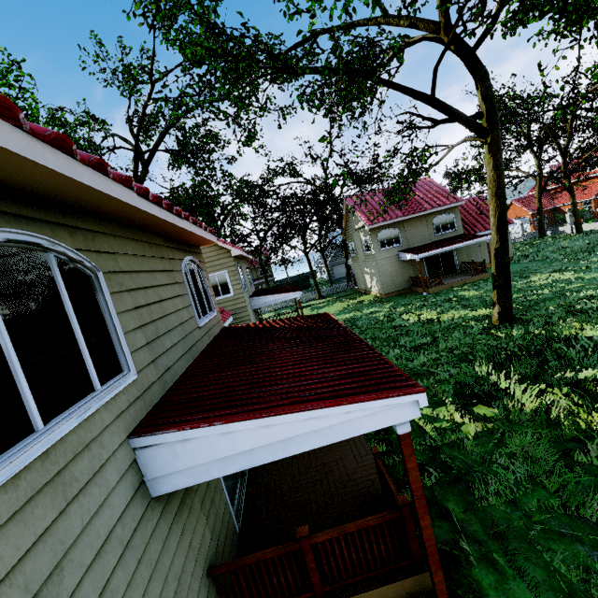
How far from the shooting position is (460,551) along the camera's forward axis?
15.0 feet

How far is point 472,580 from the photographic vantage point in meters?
4.16

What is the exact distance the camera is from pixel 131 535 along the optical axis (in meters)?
2.79

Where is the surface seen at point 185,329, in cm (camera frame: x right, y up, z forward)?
(-216, -58, 568)

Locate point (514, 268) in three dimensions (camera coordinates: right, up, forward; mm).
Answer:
(17265, 2434, 23969)

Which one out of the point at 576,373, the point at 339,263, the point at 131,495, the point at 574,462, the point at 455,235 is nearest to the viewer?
the point at 131,495

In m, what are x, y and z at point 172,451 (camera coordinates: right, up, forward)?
(-1.35, -1.63, 3.19)

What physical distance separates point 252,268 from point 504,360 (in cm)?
5039

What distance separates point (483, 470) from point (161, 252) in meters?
7.55

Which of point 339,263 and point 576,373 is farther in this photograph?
point 339,263

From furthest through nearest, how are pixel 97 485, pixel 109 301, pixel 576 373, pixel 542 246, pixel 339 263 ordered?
pixel 339 263, pixel 542 246, pixel 576 373, pixel 109 301, pixel 97 485

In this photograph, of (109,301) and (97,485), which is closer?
(97,485)

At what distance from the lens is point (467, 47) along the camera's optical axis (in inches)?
472

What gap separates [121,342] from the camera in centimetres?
344

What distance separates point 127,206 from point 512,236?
165 ft

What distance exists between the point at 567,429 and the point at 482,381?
2608 millimetres

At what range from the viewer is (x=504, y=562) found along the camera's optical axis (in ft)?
14.2

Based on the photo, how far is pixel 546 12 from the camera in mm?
8445

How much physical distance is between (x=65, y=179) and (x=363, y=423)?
3711 mm

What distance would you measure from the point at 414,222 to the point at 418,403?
977 inches

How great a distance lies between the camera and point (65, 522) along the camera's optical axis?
2.16 m

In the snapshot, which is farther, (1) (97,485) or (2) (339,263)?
(2) (339,263)

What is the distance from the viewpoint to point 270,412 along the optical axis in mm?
3252
